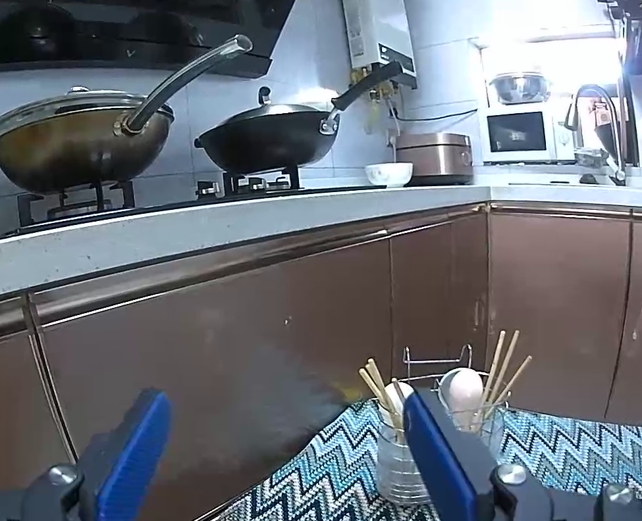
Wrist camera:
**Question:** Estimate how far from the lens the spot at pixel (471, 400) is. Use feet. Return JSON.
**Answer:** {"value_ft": 1.3}

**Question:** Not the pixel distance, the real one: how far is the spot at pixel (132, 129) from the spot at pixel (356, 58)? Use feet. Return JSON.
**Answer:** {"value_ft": 4.0}

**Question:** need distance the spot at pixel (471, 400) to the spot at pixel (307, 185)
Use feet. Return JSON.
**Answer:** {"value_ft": 3.6}

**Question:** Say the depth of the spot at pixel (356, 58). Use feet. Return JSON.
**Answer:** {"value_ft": 4.8}

